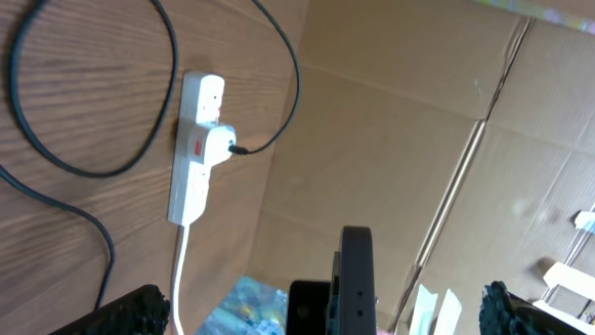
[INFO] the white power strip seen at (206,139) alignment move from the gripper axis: Left: 5.7 inches / down: 2.0 inches.
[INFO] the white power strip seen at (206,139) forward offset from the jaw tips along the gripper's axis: 11.9 inches.
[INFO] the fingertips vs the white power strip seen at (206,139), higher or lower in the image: Lower.
